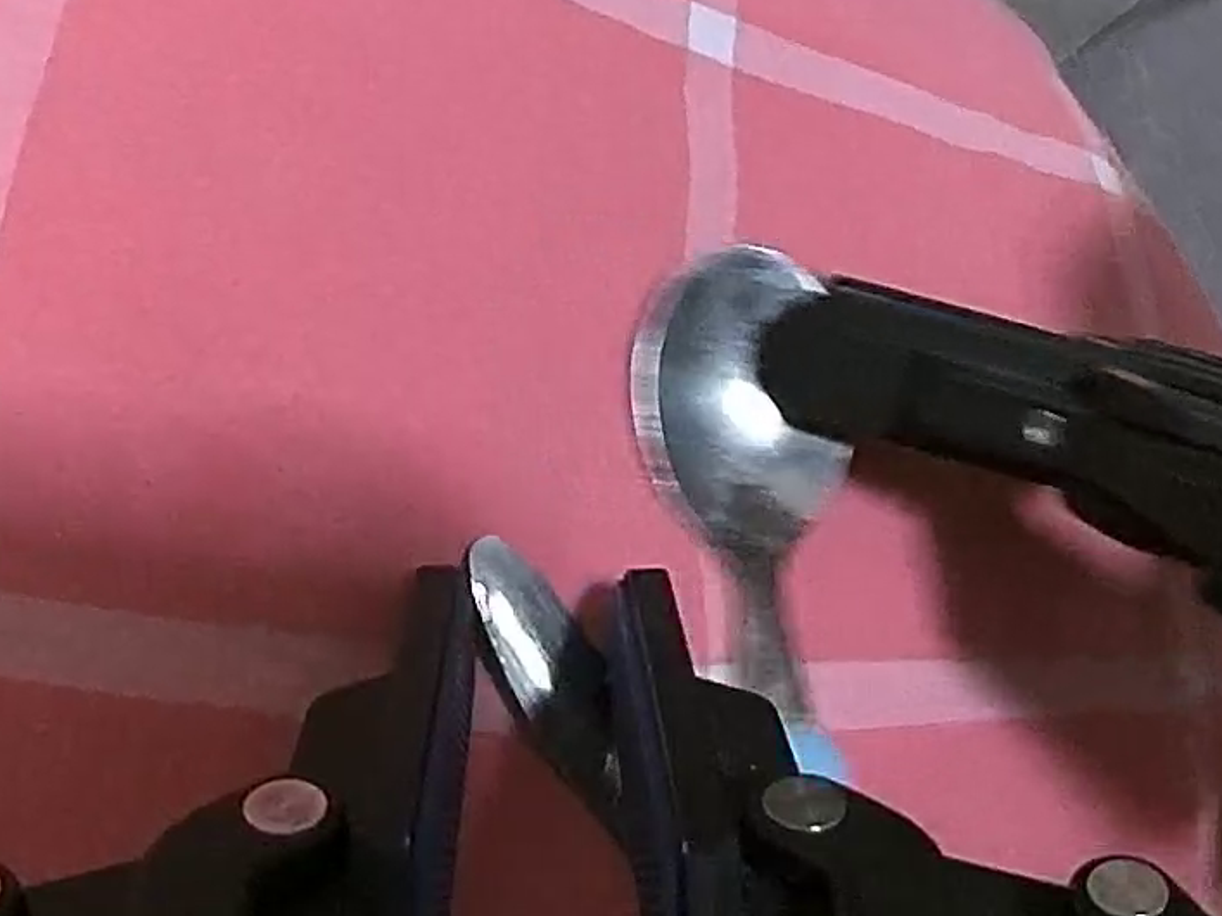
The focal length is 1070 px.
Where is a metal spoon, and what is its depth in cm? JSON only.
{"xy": [723, 453], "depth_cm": 13.8}
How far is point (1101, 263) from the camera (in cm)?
19.3
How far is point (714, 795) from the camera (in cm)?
8.4
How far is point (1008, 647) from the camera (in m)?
0.148
